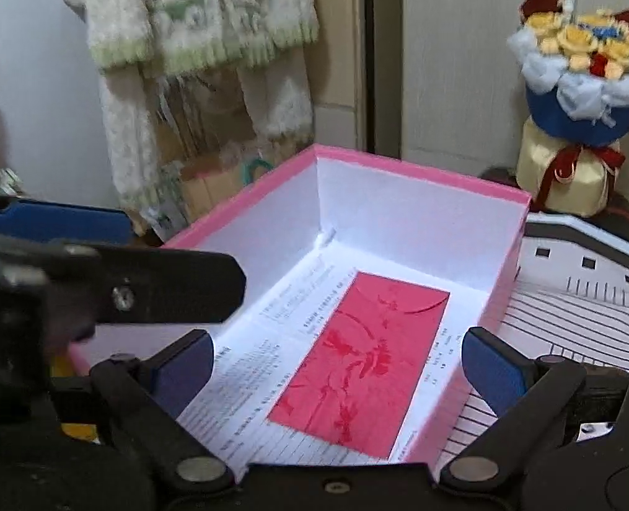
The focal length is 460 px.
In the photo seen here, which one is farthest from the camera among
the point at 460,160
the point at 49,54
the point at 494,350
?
the point at 49,54

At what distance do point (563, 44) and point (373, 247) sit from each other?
452 millimetres

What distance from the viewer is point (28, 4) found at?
1.06 m

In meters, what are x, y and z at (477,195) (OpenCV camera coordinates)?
(0.131, -0.048, 0.356)

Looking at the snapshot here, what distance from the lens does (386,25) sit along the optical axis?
3.610 feet

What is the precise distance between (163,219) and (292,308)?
1.03 meters

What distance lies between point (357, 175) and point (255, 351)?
0.594ft

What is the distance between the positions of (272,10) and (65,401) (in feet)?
3.60

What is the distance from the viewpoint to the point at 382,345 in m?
0.37

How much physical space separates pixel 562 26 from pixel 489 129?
37.4 cm

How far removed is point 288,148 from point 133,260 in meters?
1.20

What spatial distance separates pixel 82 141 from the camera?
4.615 feet

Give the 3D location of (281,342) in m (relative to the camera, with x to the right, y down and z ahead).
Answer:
(-0.028, 0.072, 0.380)

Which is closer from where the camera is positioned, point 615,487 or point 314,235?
point 615,487

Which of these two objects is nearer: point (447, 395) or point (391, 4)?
point (447, 395)

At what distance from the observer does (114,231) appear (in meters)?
0.17

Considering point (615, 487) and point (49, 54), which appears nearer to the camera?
point (615, 487)

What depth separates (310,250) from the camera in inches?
18.64

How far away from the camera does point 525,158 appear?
77.1 cm

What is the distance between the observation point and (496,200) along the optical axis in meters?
0.35

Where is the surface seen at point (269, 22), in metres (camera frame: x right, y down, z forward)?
(-0.113, -0.556, 1.006)

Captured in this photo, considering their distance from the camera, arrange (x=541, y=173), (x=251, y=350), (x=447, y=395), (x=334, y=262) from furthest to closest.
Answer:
1. (x=541, y=173)
2. (x=334, y=262)
3. (x=251, y=350)
4. (x=447, y=395)

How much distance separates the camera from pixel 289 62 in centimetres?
116.1
